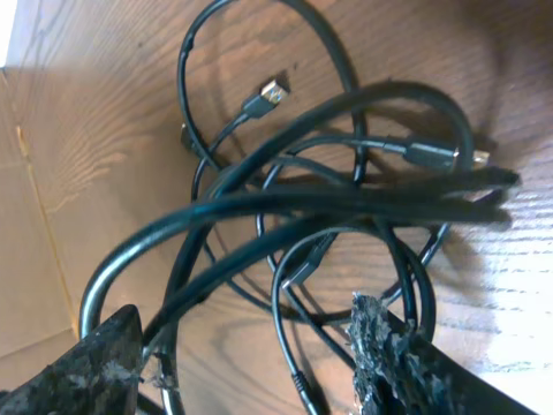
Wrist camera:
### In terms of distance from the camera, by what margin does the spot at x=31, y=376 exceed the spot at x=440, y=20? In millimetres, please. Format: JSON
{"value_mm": 560}

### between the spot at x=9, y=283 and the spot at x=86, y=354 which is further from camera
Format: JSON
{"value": "spot at x=9, y=283"}

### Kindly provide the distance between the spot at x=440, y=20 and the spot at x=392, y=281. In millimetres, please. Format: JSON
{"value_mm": 127}

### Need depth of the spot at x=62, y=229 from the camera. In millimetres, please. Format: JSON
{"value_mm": 696}

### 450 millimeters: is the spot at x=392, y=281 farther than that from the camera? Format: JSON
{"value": false}

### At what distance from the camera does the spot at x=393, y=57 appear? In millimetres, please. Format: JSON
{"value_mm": 179}

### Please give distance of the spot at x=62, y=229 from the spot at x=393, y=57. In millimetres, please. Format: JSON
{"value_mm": 712}

